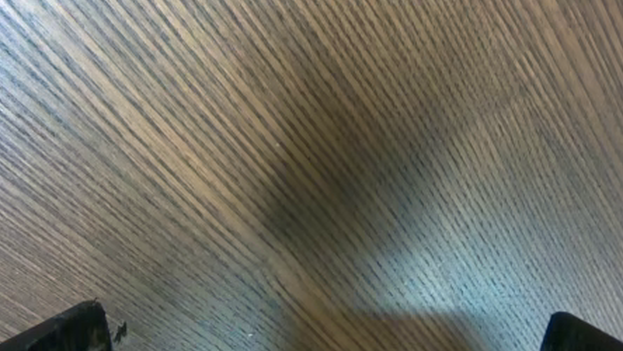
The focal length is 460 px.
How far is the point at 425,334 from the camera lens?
16.9cm

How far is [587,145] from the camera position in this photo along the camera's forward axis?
141mm

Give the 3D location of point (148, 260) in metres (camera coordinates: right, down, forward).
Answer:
(-0.050, 0.026, 0.142)

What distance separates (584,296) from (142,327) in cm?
16.2

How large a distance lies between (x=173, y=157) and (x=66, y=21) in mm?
42

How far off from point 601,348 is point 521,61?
3.23 inches

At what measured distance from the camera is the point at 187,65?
11.8cm

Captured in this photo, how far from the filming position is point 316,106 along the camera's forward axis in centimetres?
12.6

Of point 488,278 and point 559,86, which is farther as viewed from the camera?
point 488,278

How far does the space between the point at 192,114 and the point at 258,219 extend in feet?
0.12

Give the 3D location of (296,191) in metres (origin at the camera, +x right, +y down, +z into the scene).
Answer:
(-0.004, 0.005, 0.137)

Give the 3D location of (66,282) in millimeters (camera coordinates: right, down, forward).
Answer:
(-74, 33, 142)

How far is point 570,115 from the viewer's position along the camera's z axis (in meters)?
0.14

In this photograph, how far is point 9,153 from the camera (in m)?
0.12

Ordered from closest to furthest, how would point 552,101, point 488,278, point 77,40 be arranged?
point 77,40 < point 552,101 < point 488,278

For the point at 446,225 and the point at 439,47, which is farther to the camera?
the point at 446,225

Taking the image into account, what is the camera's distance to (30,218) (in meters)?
0.13

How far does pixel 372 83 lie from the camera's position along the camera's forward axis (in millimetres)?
125

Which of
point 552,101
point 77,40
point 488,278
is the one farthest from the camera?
point 488,278

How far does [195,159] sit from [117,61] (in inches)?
1.26

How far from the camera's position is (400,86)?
0.13m

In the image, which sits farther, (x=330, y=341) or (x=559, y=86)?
(x=330, y=341)
